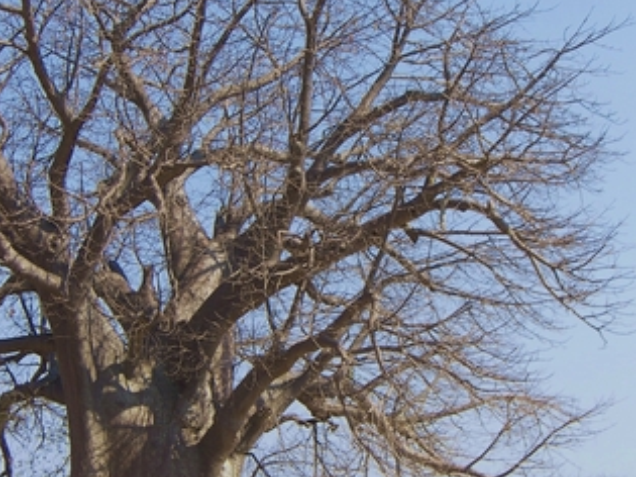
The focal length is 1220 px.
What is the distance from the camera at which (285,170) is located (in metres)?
12.8

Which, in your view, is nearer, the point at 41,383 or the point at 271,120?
the point at 271,120

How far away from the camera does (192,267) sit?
15201 millimetres

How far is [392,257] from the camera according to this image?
41.3ft

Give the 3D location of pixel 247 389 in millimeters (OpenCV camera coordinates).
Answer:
(-767, 1633, 13249)

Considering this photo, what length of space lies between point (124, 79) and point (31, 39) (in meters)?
1.15

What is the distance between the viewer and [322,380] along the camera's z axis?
1435 cm

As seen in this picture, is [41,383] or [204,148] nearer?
[204,148]

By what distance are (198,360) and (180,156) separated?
2.58m

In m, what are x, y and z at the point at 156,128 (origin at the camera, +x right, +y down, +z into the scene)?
(-1.73, -1.17, 13.11)

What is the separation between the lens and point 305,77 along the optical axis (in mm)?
12581

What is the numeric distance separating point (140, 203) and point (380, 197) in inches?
110

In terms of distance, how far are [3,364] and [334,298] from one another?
5.69m

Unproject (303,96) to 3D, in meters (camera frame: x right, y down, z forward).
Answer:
(-0.14, -1.45, 12.57)

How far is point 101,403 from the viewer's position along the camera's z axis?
1427cm

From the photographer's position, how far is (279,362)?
12995mm

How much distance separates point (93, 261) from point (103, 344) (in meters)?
1.82

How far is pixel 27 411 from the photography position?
17912mm

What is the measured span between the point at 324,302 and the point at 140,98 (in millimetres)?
3061

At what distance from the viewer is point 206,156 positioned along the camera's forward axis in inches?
499

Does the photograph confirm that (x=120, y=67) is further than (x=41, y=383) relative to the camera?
No
